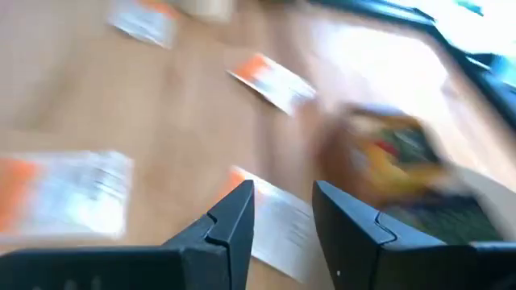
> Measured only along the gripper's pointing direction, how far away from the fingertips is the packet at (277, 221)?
90 mm
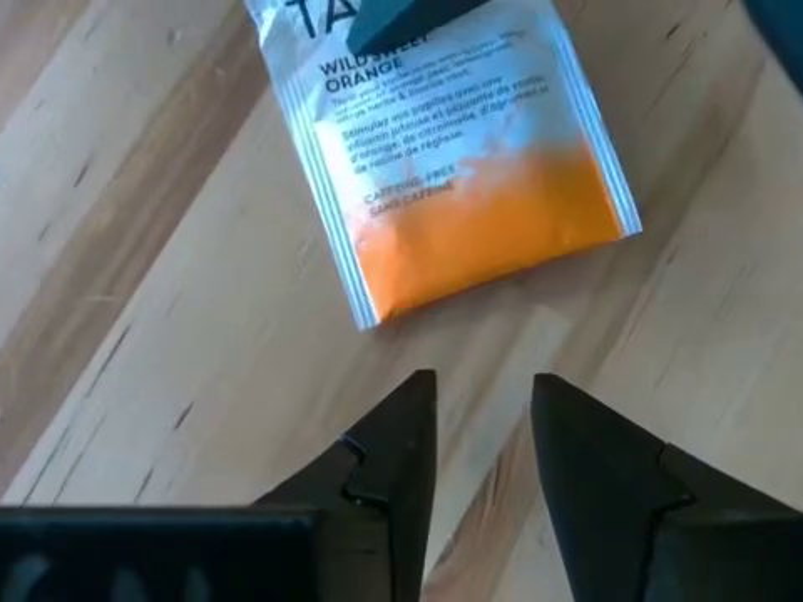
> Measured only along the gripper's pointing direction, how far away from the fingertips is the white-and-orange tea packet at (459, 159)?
22 mm
